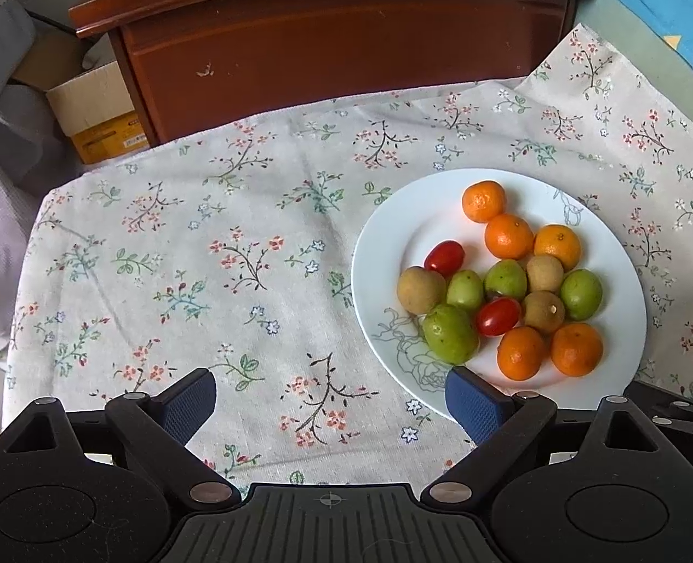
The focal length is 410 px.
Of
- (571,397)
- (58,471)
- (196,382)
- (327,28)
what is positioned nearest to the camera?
(58,471)

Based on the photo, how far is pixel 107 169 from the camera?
12.98 inches

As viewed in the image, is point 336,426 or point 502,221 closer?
point 336,426

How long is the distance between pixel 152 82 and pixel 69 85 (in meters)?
0.185

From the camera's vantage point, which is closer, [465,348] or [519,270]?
[465,348]

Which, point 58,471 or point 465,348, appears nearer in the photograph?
point 58,471

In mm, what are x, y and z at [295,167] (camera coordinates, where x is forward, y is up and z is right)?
(328, 94, -42)

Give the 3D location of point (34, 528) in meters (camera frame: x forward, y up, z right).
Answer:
(0.040, -0.039, -0.047)

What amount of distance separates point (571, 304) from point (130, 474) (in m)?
0.242

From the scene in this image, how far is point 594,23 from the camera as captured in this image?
1.023 feet

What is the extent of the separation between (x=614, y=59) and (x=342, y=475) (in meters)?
0.431

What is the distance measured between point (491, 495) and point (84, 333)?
0.279 meters

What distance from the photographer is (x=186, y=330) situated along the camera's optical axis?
0.248 m

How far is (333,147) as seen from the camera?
0.334m

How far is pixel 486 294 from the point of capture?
0.233 m

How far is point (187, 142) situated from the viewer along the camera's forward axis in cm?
34.6

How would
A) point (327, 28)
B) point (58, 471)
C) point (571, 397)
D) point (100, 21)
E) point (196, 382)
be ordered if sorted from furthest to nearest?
point (327, 28), point (100, 21), point (571, 397), point (196, 382), point (58, 471)

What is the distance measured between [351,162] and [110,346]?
234mm

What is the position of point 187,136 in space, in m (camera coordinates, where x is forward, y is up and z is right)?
(0.349, 0.137, -0.149)

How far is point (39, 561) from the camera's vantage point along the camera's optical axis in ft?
0.114

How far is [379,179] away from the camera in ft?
1.040

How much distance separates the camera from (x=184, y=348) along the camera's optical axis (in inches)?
9.48

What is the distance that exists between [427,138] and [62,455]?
1.111ft
